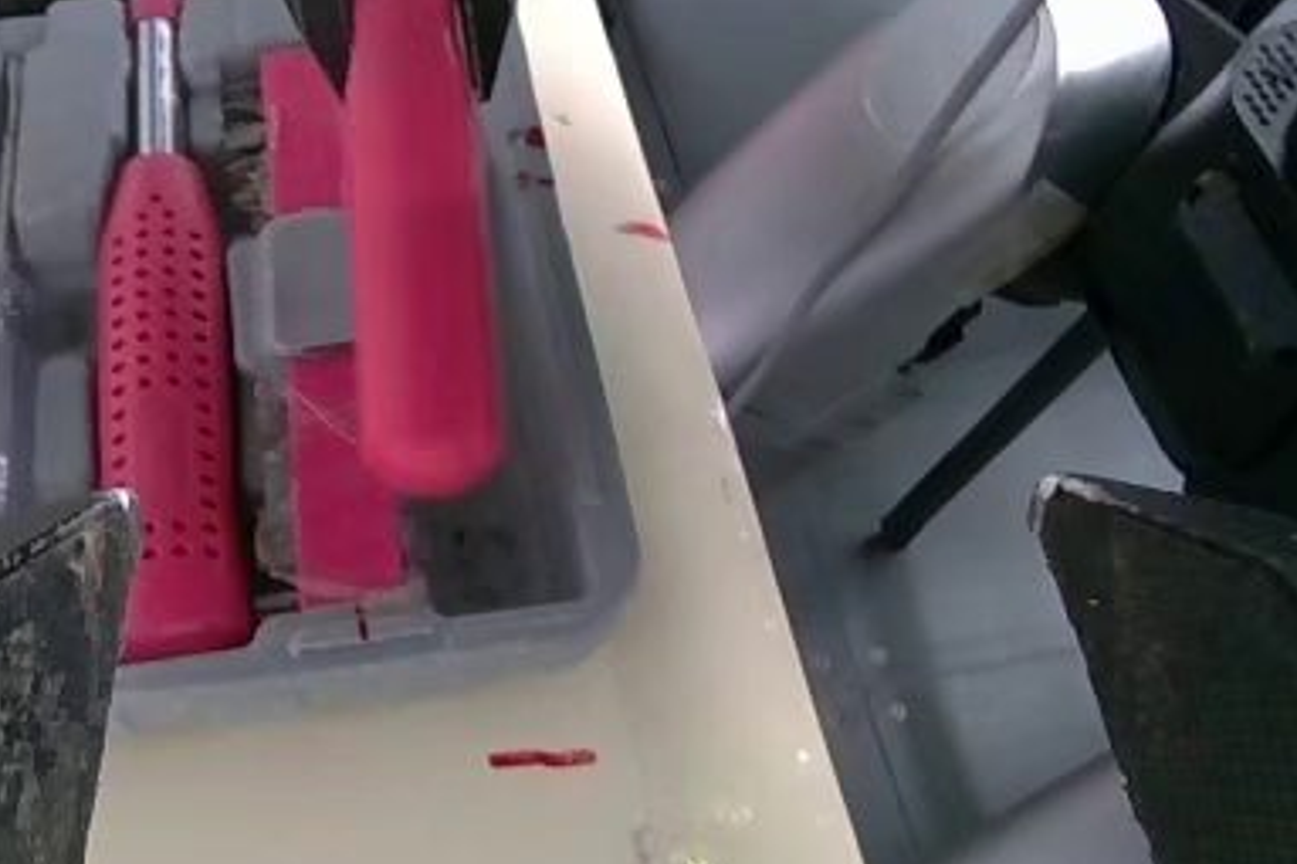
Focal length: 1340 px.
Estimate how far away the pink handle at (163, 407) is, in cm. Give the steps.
Actual size ≈ 2.0 cm
Edge pixels: (100, 413), (229, 402)
Size in the image = √((229 - 100)² + (413 - 402)²) = 129 px
Depth = focal length · actual size / size in the image = 1340 · 2.0 / 129 = 20.8 cm
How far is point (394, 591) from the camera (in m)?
0.193
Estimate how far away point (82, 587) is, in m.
0.092
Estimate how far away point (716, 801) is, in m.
0.201
